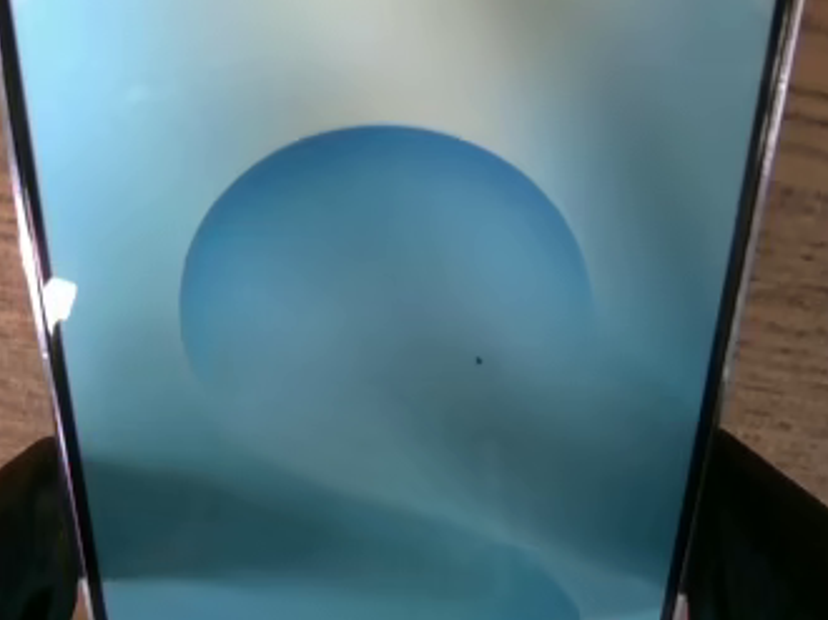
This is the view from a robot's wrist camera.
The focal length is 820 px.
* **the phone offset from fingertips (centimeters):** right by 0; up by 5; back by 0
